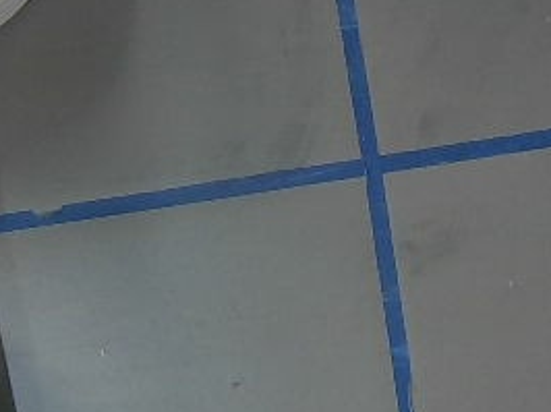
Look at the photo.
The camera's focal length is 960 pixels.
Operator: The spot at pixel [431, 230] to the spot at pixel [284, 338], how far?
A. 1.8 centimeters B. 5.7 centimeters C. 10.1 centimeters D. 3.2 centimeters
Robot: C
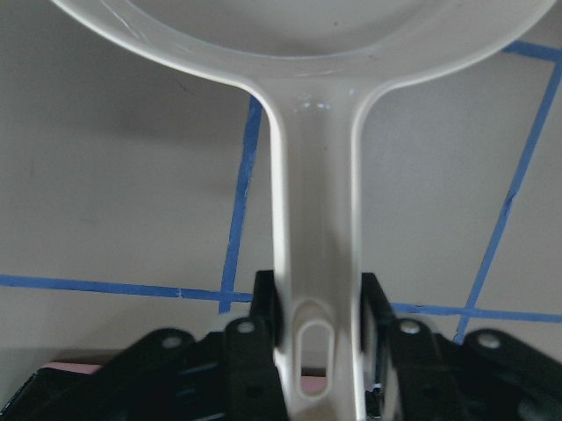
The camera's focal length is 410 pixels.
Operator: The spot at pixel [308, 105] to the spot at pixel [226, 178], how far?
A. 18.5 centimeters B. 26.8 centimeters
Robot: A
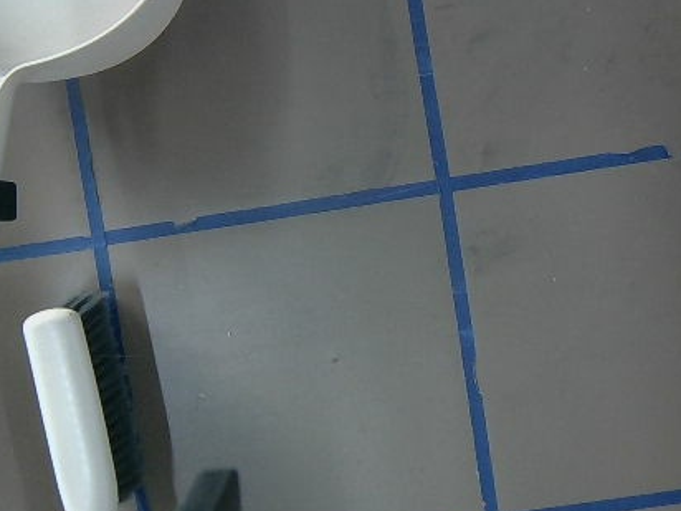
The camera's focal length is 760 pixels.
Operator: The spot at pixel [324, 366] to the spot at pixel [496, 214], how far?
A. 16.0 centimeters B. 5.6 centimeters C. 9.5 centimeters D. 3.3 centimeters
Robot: A
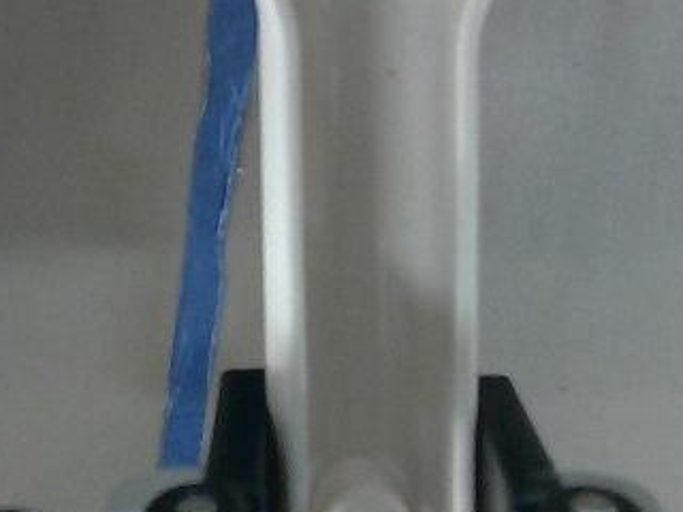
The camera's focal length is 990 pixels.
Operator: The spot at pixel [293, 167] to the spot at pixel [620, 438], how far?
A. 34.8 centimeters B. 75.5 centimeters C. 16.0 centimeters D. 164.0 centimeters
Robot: C
